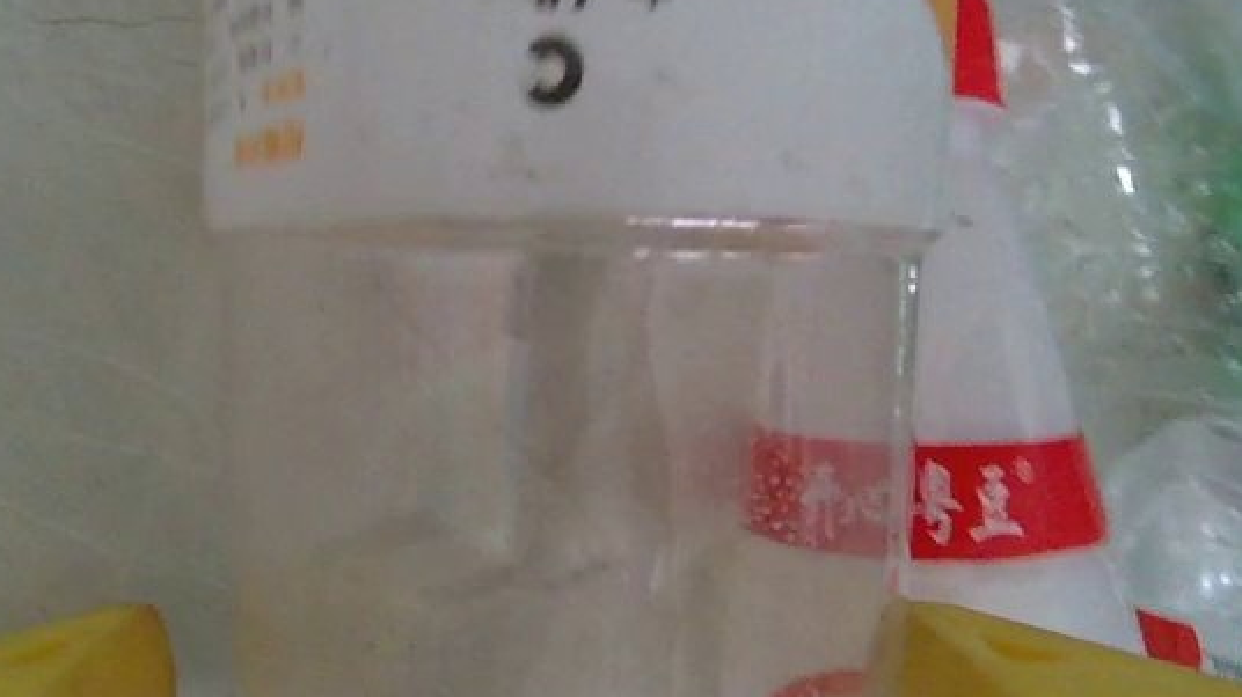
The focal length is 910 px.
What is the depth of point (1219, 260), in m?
0.206
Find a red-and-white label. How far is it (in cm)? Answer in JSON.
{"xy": [988, 499], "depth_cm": 10.8}
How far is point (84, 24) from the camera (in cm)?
9.9
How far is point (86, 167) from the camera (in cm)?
9.9
